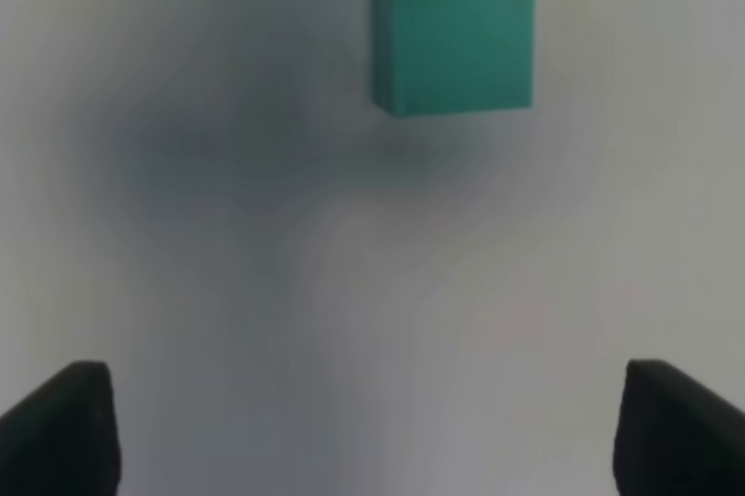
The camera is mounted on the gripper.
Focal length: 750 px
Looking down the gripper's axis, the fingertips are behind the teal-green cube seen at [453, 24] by 0.105 meters.
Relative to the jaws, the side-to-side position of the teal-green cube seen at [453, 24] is 0.024 meters right.
